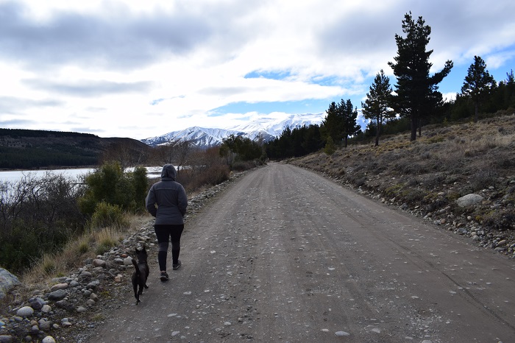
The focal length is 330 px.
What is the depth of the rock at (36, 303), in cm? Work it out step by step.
Opposite edges: (29, 299), (41, 309)
True span ≈ 21.1 cm
Span in pixels = √((41 − 29)² + (309 − 299)²) = 16 px
Depth = focal length × true span ÷ span in pixels = 330 × 21.1 ÷ 16 = 435.2 cm
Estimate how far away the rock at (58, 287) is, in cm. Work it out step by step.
Opposite edges: (50, 288), (68, 285)
True span ≈ 28.2 cm
Span in pixels = √((68 − 50)² + (288 − 285)²) = 18 px
Depth = focal length × true span ÷ span in pixels = 330 × 28.2 ÷ 18 = 517.0 cm
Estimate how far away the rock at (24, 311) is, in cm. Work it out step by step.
Opposite edges: (16, 313), (33, 309)
True span ≈ 24.1 cm
Span in pixels = √((33 − 16)² + (313 − 309)²) = 17 px
Depth = focal length × true span ÷ span in pixels = 330 × 24.1 ÷ 17 = 467.8 cm
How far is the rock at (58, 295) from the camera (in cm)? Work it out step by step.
Opposite edges: (48, 298), (66, 292)
True span ≈ 28.9 cm
Span in pixels = √((66 − 48)² + (298 − 292)²) = 19 px
Depth = focal length × true span ÷ span in pixels = 330 × 28.9 ÷ 19 = 501.9 cm
